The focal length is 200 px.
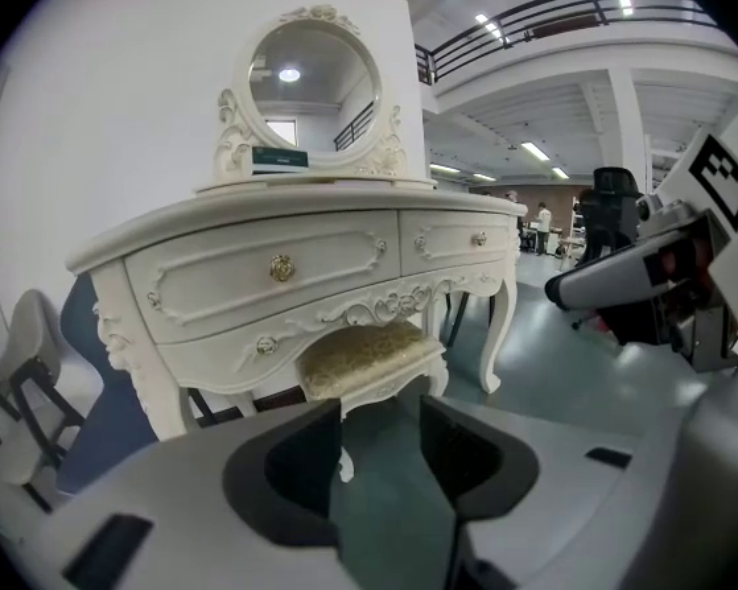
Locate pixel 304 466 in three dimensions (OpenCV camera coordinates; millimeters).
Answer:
(-25, 63, 58)

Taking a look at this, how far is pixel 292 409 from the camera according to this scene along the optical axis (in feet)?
0.240

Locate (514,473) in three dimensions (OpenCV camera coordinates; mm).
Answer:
(38, 47, 34)

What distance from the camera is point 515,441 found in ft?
0.151

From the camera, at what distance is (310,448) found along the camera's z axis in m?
0.062

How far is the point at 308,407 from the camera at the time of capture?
0.076 meters

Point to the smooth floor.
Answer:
(551, 349)

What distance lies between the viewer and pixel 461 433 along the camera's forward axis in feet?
0.206

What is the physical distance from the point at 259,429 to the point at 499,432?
0.279 ft

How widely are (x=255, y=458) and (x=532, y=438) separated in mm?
87

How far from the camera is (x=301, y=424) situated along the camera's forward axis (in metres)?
0.063

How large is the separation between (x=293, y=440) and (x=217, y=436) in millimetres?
26

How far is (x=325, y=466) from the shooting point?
67 millimetres

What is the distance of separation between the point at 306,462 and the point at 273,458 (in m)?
0.019

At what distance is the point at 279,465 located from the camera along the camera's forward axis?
48 millimetres
